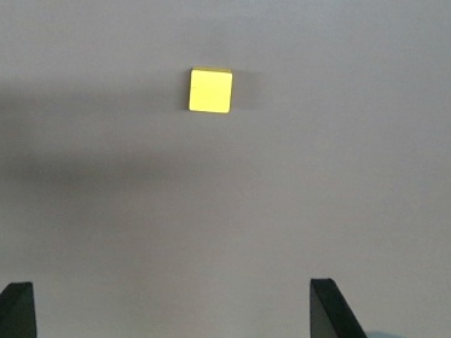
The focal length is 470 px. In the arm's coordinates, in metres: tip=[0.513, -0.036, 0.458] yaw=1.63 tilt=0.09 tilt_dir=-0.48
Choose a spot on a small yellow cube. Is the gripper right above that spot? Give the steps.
Small yellow cube: at (209, 83)
Where the gripper would land: (207, 101)
Gap right in the picture ≈ 0.003 m
Gap up in the picture ≈ 0.022 m
Picture right, in the arm's axes = (cos(yaw), sin(yaw)) = (cos(1.63), sin(1.63)) = (-0.059, 0.998)
Picture up, in the arm's axes = (-sin(yaw), cos(yaw)) = (-0.998, -0.059)
Move = gap right · picture right + gap up · picture up = 0.003 · (-0.059, 0.998) + 0.022 · (-0.998, -0.059) = (-0.022, 0.002) m
New position = tip + move = (0.513, -0.036) + (-0.022, 0.002) = (0.491, -0.034) m
Distance to move = √((-0.022)² + 0.002²) = 0.022 m
Lined up (within 0.02 m)? 0.022 ≥ 0.02, so no
